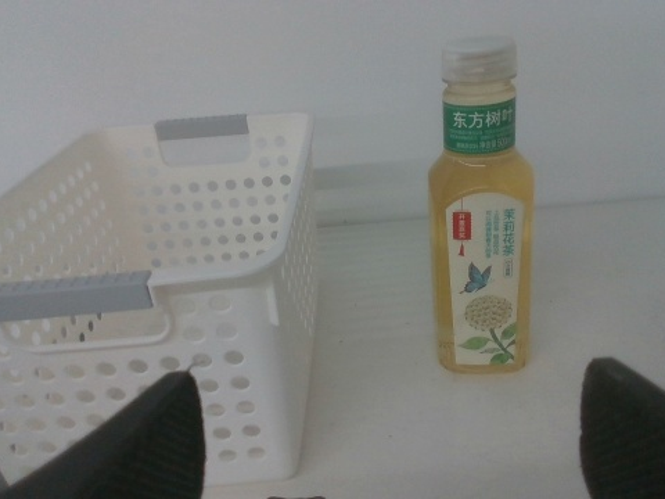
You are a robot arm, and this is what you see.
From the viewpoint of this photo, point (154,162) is 505 millimetres away.
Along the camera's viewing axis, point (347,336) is 465 millimetres out.
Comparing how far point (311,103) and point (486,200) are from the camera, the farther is point (311,103).
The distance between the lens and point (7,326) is 281 millimetres.
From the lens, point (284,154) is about 498 millimetres away.
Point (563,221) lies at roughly 583 millimetres from the camera.
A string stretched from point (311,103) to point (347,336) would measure 237 millimetres.
